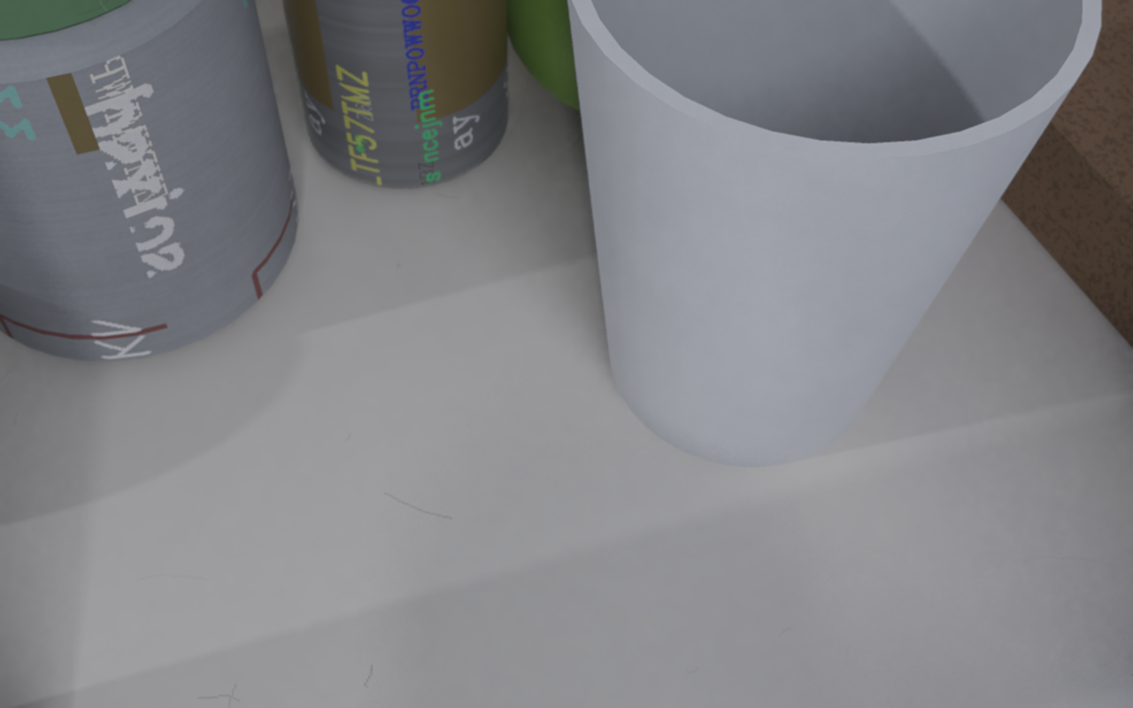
How much distance lies between the spot at pixel <149, 160> and the spot at pixel <998, 188>, point to point (centimeters)? Roughly is fine. Format: JSON
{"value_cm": 16}

Estimate how far the cup seen at <790, 230> lies from the spot at pixel <1000, 202> in the physical scene. In centimeters, please. Roughly is fine. Format: JSON
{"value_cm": 15}

Can you tell how far the cup seen at <790, 230> is from the camera (centimeters)? Roughly is fine. Format: JSON
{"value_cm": 21}

From this vantage point, how far off is the spot at pixel <100, 34> (centimeters)? Roughly is fine. Format: JSON
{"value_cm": 23}

